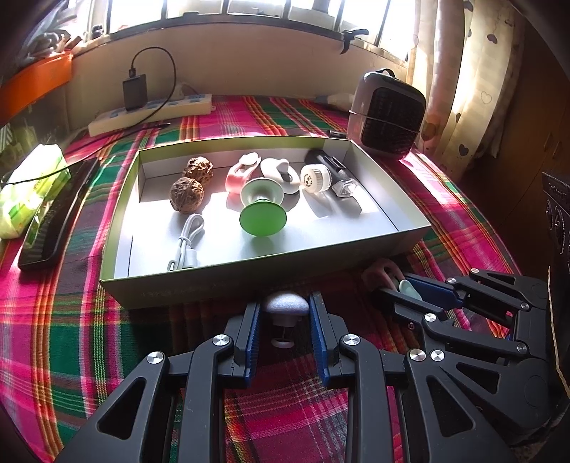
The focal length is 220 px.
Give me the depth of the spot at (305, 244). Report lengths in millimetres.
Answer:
169 millimetres.
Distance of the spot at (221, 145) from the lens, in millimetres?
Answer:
197 millimetres.
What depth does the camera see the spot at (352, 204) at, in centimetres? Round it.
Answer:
21 centimetres.
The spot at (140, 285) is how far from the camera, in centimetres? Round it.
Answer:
9 centimetres.
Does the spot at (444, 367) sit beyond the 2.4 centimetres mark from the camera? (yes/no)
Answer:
Yes.
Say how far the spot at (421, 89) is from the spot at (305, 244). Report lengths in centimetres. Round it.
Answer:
55 centimetres.
